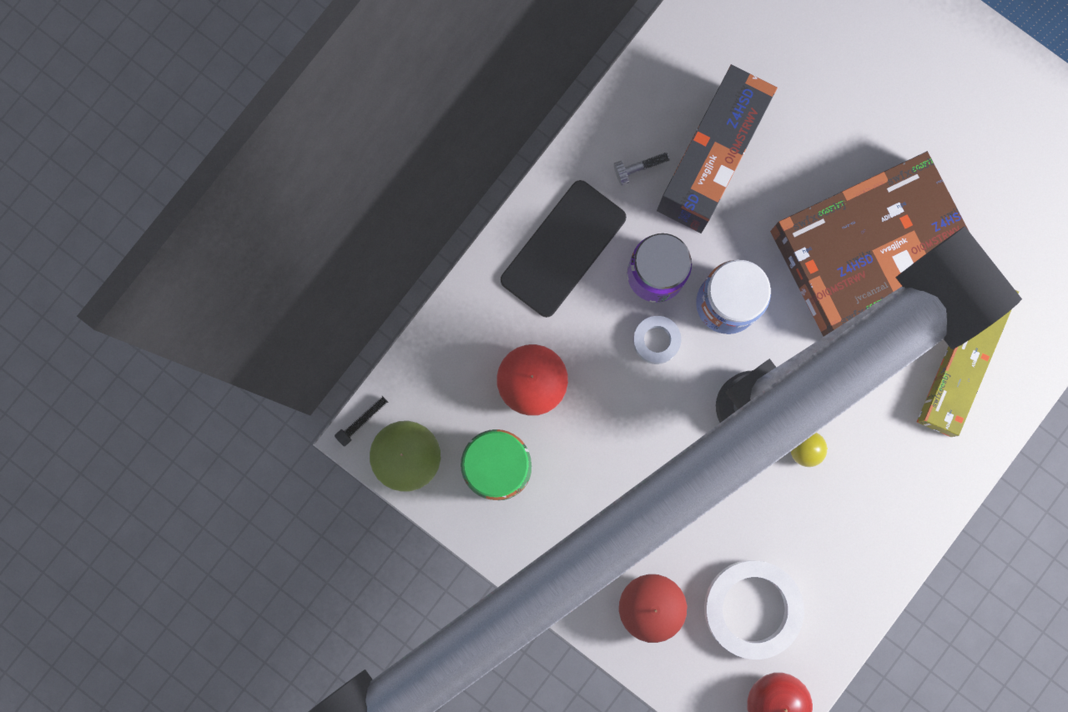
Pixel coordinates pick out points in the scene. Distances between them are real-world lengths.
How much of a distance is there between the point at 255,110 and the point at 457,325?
19.60 inches

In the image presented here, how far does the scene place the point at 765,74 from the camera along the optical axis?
174.1cm

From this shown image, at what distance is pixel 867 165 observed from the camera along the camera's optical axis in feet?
5.673

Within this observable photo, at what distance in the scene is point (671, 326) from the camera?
5.544 ft

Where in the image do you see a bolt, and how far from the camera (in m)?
(354,428), 1.682 m

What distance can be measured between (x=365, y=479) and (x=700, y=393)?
411 mm

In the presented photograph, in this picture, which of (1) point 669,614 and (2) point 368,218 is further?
(2) point 368,218

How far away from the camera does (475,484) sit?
154.4cm

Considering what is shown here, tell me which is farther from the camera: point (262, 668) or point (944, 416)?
point (262, 668)

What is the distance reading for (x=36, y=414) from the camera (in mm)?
2455

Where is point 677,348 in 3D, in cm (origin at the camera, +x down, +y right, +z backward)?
(-0.8, 17.0, -168.7)

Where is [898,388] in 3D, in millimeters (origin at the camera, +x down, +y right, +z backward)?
(38, 434, -1701)

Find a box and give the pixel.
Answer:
(866, 238)

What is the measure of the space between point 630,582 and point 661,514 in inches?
23.66

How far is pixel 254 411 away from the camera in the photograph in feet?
8.053

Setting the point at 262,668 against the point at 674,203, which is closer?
the point at 674,203

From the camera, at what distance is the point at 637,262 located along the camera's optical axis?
162.1 centimetres

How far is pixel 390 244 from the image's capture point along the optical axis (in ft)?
6.854

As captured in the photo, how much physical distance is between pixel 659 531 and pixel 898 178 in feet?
2.507
